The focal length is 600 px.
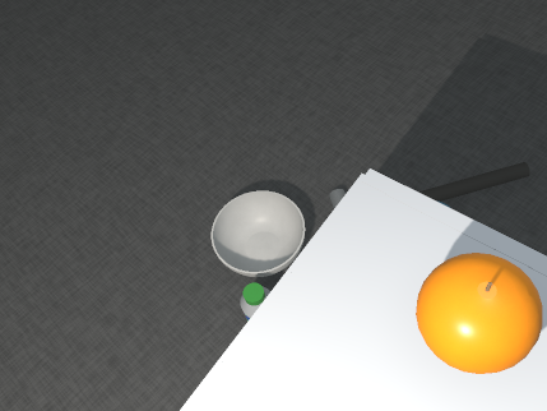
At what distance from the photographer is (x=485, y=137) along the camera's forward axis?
3.464 ft

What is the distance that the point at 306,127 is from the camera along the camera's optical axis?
1.12 metres

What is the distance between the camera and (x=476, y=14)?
121.4 cm

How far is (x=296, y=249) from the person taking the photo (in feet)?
3.14

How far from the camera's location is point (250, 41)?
125.9 centimetres

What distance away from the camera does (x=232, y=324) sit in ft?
3.06

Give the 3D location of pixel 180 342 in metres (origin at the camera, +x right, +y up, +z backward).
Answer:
(-0.145, -0.214, -0.928)

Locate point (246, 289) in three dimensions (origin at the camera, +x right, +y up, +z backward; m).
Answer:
(-0.038, -0.119, -0.850)

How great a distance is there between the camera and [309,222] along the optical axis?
1.01m

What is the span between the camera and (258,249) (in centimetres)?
99.3

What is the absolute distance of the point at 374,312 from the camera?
46.7 cm
